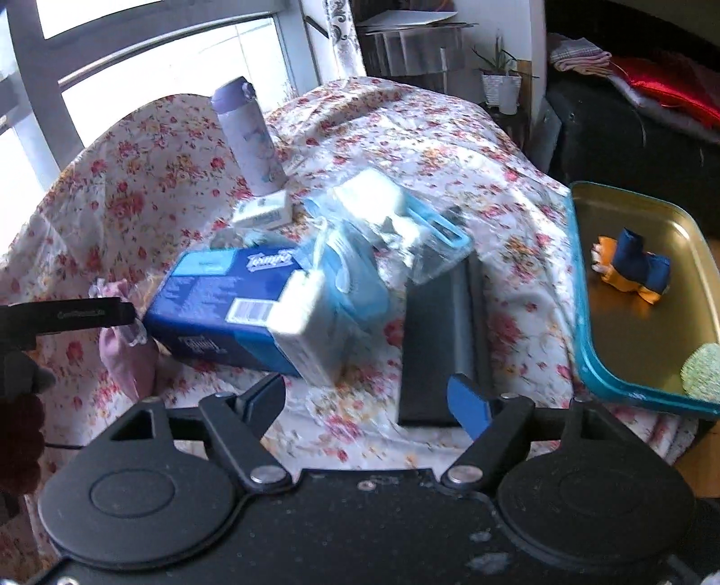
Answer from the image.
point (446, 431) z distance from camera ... 20.1 centimetres.
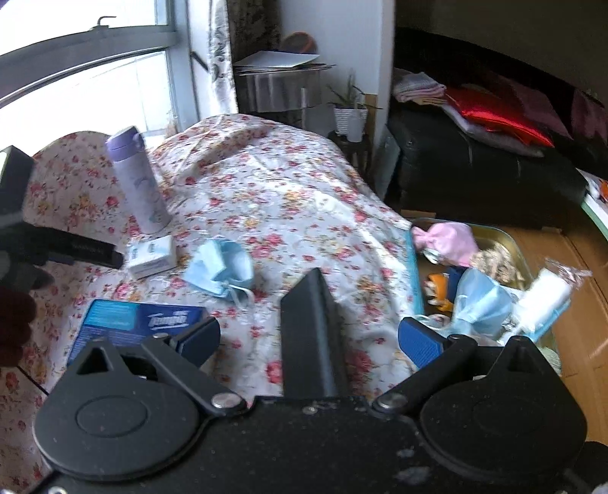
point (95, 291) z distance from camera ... 33.1 centimetres.
